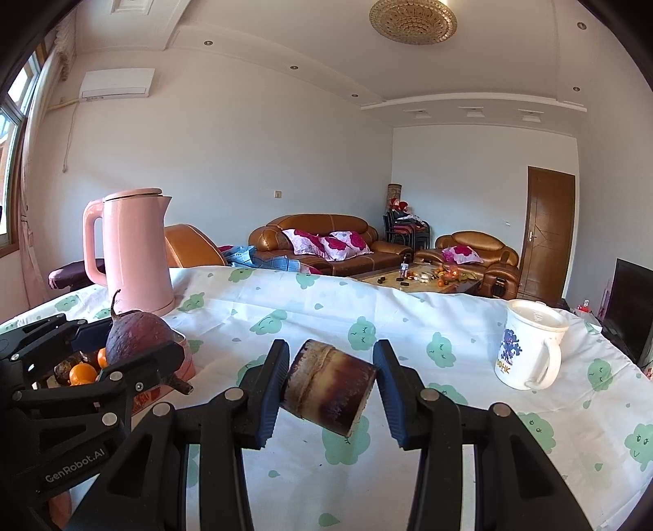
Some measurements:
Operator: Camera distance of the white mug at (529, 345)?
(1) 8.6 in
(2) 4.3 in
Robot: 1
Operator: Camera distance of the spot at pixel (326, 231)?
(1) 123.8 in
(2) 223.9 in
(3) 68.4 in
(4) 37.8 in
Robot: 1
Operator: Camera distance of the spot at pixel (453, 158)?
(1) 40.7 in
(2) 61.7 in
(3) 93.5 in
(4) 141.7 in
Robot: 4
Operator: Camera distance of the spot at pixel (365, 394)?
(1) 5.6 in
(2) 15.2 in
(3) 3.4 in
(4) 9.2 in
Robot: 3
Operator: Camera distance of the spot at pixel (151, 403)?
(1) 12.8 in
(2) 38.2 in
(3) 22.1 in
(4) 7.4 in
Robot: 4
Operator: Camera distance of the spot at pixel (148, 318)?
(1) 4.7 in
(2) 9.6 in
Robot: 1
